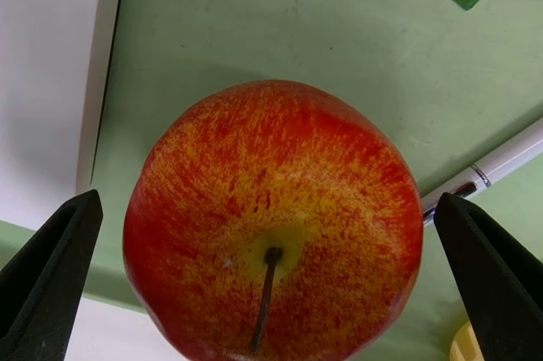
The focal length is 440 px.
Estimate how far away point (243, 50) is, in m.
0.142
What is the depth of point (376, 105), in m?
0.145
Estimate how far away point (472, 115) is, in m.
0.143
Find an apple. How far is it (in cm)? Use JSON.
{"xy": [274, 221], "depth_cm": 9.2}
